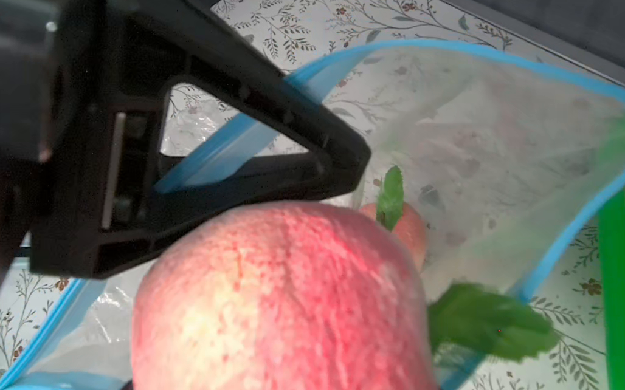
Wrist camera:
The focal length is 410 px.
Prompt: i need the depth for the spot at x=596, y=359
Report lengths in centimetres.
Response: around 33.5 cm

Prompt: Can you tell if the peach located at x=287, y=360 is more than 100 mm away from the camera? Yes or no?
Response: no

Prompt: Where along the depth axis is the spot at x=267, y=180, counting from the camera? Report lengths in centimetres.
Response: around 11.8 cm

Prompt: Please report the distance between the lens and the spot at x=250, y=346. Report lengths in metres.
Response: around 0.069 m

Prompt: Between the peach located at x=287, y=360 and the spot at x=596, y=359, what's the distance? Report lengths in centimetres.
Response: around 35.7 cm

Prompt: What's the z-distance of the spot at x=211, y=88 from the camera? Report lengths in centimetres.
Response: around 9.0 cm

